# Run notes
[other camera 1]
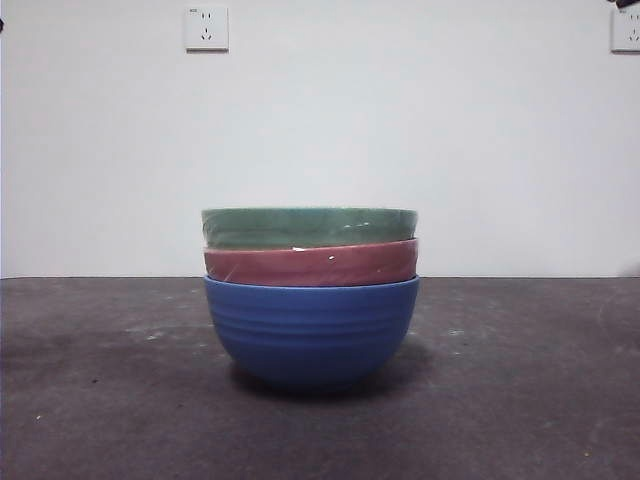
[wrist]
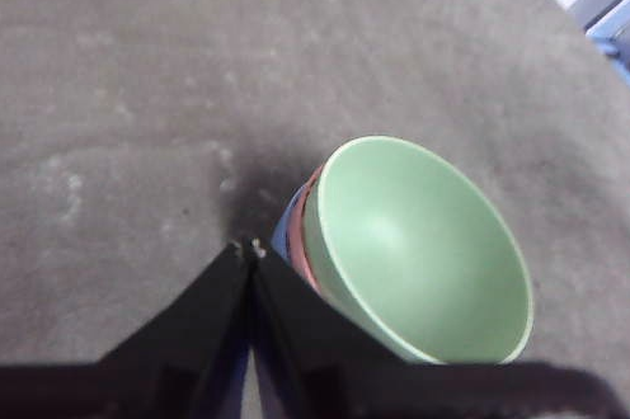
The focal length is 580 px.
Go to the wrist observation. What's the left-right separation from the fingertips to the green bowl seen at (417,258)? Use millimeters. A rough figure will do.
Probably 121 millimetres to the right.
